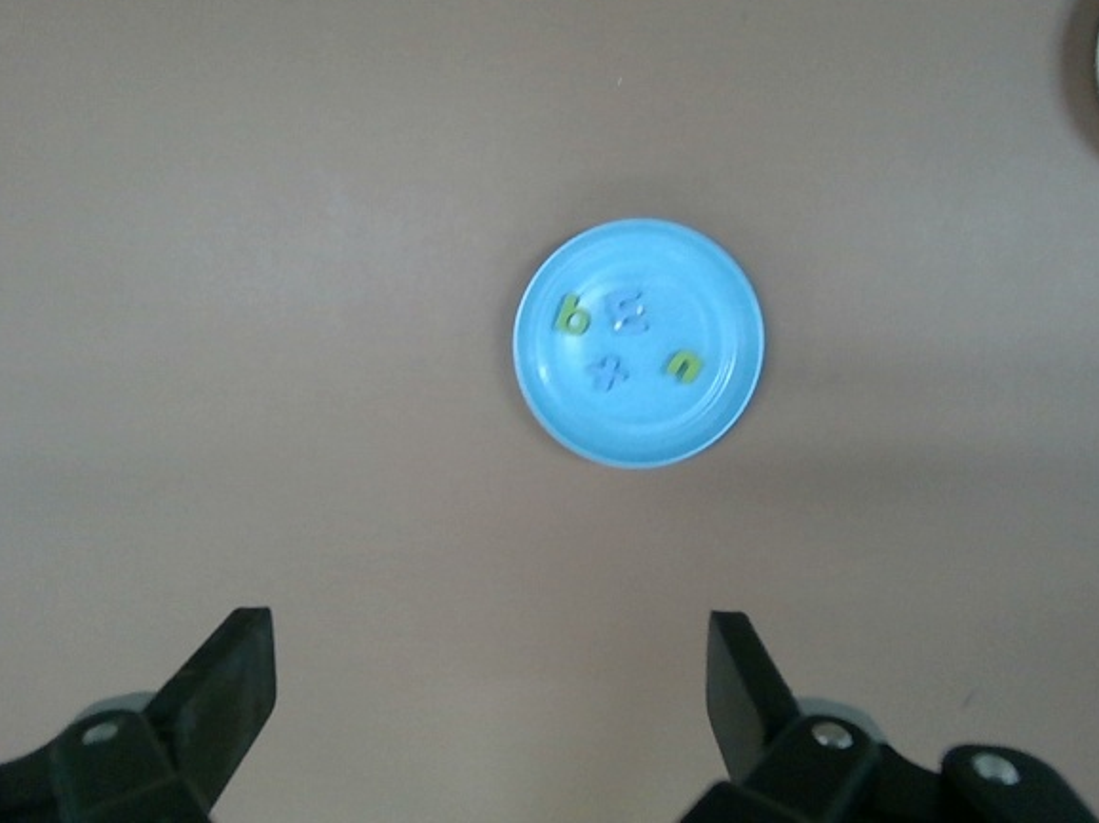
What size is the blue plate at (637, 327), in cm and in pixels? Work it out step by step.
Real span: about 20.1 cm
Opposite edges: (514, 343), (763, 343)
Span in pixels = 763 - 514 = 249 px
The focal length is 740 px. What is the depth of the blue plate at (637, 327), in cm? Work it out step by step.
Depth = focal length * real span / span in pixels = 740 * 20.1 / 249 = 59.7 cm
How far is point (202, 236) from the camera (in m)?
0.64
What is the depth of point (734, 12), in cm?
58.9
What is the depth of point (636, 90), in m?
0.60
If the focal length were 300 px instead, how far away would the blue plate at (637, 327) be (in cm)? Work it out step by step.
Depth = focal length * real span / span in pixels = 300 * 20.1 / 249 = 24.2 cm
